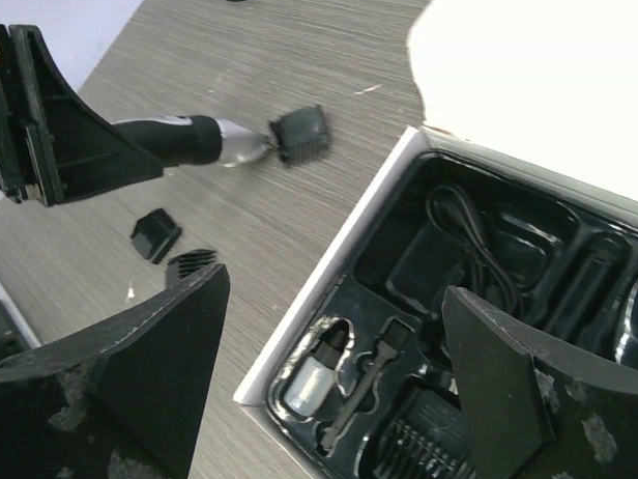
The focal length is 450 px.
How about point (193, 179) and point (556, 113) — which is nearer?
point (556, 113)

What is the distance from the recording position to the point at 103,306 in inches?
17.66

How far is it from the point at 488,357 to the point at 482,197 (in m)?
0.192

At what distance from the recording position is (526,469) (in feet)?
0.269

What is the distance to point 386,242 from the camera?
0.286m

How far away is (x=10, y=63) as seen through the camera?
258mm

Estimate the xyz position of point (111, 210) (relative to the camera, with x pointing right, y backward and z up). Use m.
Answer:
(-0.226, -0.497, 0.031)

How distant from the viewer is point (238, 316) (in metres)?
0.370

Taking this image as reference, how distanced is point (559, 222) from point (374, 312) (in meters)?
0.115

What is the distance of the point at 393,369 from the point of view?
0.246 meters

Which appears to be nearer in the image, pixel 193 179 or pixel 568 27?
pixel 568 27

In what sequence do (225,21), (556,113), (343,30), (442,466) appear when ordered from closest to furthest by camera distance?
(442,466)
(556,113)
(343,30)
(225,21)

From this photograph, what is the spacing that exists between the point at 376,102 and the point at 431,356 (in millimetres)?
231

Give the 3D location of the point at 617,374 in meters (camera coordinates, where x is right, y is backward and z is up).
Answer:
(0.050, -0.072, -0.023)

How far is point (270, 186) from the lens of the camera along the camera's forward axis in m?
0.404

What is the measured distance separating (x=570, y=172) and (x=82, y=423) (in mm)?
242

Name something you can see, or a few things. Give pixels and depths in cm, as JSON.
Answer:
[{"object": "box", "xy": [569, 76], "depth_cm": 25.4}]

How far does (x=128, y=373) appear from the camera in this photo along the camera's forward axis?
0.086 m
